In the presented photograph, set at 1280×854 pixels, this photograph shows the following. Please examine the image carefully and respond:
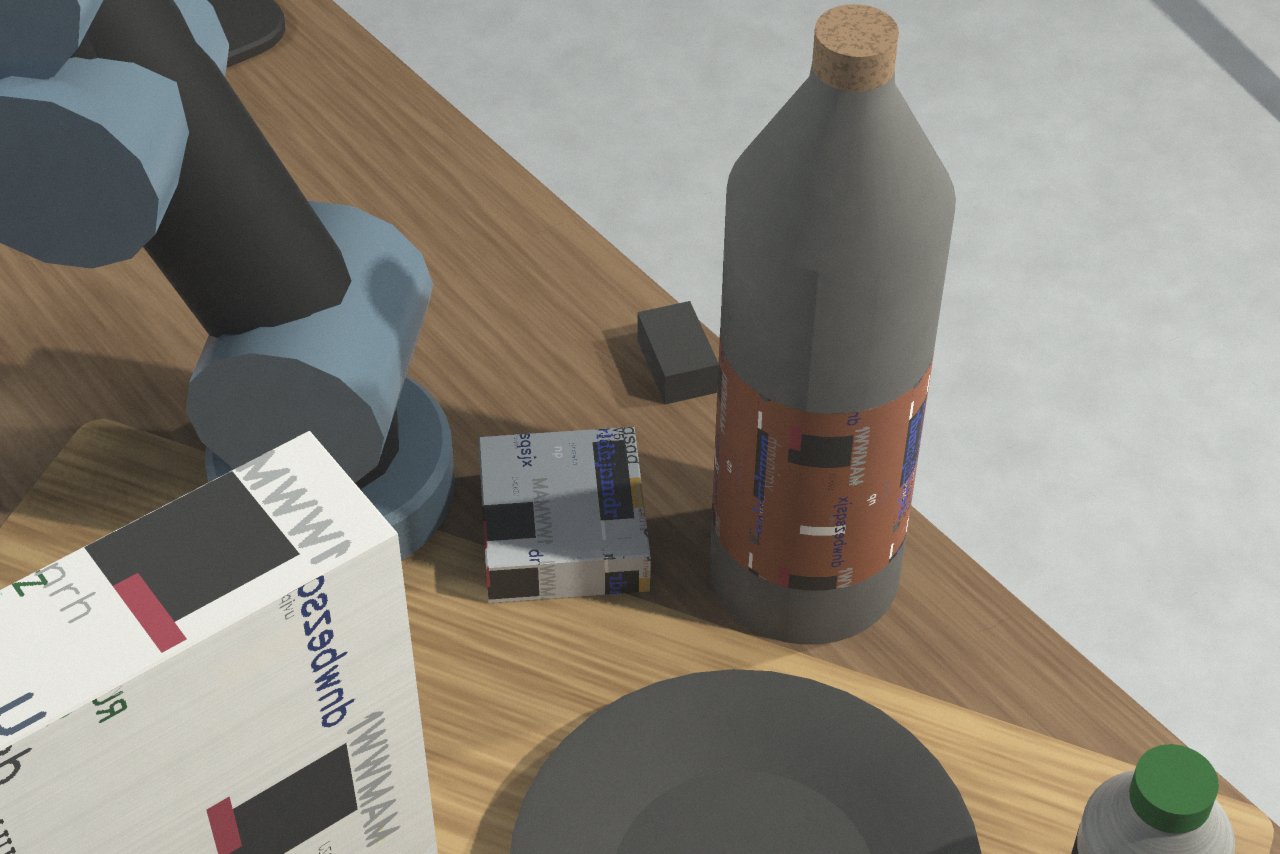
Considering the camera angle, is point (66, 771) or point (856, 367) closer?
point (66, 771)

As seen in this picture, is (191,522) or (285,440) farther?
(285,440)

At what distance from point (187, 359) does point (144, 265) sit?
2.94 inches

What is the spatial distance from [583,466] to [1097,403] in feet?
4.06

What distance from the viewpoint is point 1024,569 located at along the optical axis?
2.02 meters

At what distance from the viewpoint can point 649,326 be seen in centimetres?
109.3

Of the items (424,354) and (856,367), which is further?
(424,354)

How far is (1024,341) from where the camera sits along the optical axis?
2.22m

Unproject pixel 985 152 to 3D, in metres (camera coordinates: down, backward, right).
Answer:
(-0.301, -2.410, 0.379)

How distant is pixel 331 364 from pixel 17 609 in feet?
0.98

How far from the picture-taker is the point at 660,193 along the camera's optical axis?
236.4cm

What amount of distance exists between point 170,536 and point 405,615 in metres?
0.08

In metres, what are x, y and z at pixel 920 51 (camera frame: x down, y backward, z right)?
(-0.431, -2.526, 0.322)

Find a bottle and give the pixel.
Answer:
[827,342]

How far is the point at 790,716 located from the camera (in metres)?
0.94

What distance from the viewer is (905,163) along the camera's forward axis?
80.9 cm

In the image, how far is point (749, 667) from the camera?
97.9 centimetres

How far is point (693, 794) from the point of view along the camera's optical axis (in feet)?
3.05

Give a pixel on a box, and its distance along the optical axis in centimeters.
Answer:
[563,515], 100.2 centimeters
